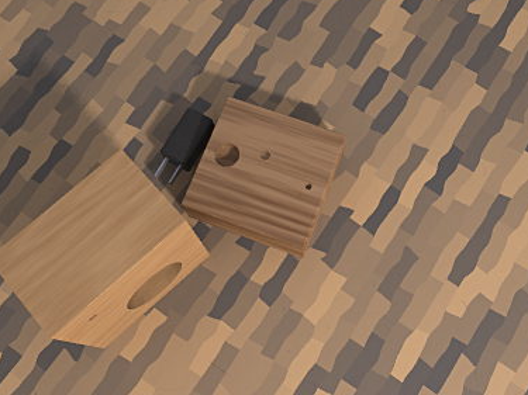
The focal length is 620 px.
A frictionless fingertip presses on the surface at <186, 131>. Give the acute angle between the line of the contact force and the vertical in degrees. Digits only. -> 1
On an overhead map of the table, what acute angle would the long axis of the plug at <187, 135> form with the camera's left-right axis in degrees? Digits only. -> 61
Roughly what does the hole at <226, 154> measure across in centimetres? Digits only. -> 1.8
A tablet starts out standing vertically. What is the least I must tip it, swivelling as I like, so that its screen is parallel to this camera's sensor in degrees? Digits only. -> 73
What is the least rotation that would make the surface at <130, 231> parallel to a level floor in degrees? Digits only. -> 0
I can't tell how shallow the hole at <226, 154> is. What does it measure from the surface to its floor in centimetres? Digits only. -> 0.9
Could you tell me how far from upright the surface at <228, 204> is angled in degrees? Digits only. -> 90
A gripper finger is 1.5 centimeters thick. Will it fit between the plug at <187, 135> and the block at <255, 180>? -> no
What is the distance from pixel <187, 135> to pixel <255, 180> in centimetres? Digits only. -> 6.8
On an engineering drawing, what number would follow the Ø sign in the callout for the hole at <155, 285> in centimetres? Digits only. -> 4.7
